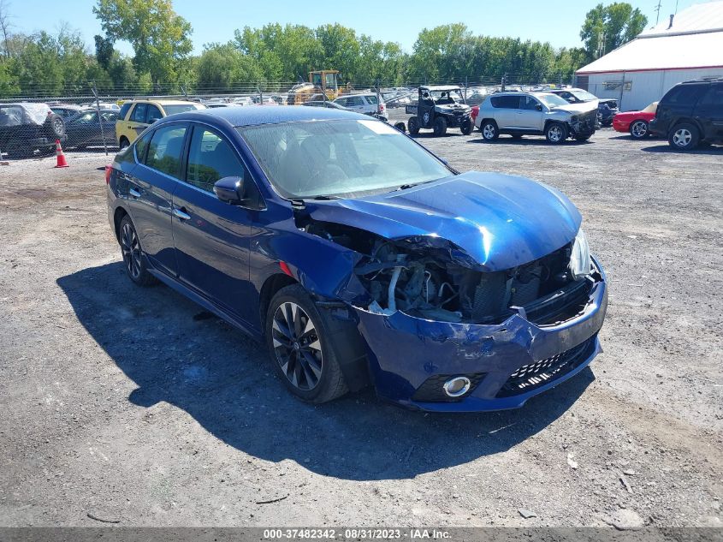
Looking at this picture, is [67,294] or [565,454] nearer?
[565,454]

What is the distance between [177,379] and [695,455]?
3.24 m

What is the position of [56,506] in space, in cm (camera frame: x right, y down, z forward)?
(-152, 117, 289)

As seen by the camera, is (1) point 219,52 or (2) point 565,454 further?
(1) point 219,52

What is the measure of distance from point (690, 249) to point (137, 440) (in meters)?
6.14

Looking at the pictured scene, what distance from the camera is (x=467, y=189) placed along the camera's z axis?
3.99 meters

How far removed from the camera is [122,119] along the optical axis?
50.6 ft

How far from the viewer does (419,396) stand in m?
3.21

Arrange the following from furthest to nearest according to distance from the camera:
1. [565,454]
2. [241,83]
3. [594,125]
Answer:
1. [241,83]
2. [594,125]
3. [565,454]

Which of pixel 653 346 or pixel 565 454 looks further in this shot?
pixel 653 346

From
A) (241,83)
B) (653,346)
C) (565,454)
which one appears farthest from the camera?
(241,83)

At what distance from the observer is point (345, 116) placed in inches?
193

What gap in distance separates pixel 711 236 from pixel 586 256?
431 cm

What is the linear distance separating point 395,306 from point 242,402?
126 centimetres

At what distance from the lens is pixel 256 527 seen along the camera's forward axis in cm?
269

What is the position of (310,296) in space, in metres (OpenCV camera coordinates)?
(-0.31, 0.15, 3.46)

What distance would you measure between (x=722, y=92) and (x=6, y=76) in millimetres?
59876

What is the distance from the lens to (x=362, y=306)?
3.25 metres

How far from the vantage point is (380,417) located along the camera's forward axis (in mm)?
3553

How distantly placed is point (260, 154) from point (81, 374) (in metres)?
2.06

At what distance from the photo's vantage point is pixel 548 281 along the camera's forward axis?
3691mm

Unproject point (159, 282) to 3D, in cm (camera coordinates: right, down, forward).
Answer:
(-207, 12, 595)

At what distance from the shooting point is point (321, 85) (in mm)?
50625
